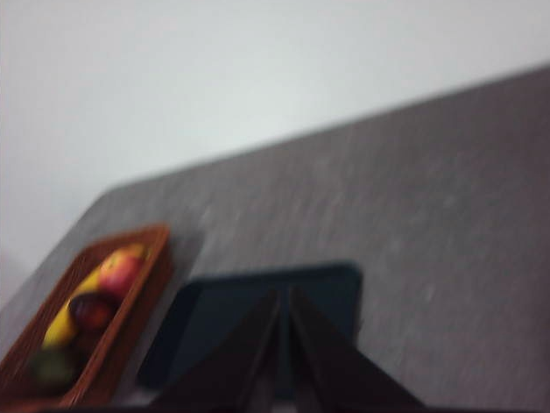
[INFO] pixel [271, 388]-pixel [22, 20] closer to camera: pixel [271, 388]
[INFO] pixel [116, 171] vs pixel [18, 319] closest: pixel [18, 319]
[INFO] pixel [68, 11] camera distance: 784 mm
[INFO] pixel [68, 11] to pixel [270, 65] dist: 415 mm
